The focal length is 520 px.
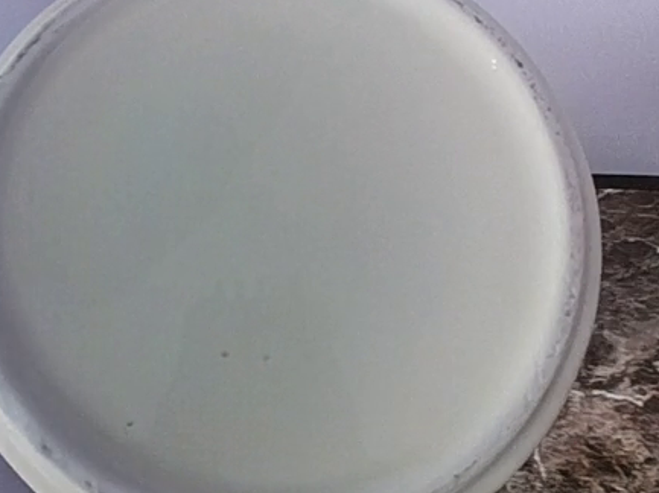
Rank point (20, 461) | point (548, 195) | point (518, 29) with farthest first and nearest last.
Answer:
1. point (518, 29)
2. point (548, 195)
3. point (20, 461)

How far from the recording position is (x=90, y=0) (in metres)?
0.071

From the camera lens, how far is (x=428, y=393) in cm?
6.6

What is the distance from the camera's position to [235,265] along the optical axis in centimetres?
6.8

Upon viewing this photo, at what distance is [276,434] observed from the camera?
0.204 ft

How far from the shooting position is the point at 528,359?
68 millimetres

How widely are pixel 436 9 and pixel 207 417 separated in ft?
0.234

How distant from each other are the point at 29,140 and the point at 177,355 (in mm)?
39

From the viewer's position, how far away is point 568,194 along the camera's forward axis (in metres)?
0.074

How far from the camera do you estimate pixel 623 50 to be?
0.370m

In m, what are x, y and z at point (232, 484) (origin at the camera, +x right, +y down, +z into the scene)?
(-0.011, 0.030, 0.059)

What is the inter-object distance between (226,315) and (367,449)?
25 mm

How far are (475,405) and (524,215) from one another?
0.028m

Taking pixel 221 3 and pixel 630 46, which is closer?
pixel 221 3

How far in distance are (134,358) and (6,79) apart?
47 mm

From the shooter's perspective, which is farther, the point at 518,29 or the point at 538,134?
the point at 518,29

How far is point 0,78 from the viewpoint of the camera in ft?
0.217

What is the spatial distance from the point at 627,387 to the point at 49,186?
1.288 feet

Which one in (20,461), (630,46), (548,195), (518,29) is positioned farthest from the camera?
(518,29)

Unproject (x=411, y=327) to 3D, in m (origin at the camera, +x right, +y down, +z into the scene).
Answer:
(0.011, 0.011, 0.068)

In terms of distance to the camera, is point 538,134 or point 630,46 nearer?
point 538,134

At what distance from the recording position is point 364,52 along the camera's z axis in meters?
0.078

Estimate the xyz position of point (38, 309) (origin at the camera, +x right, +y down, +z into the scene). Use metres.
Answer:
(-0.038, 0.008, 0.061)
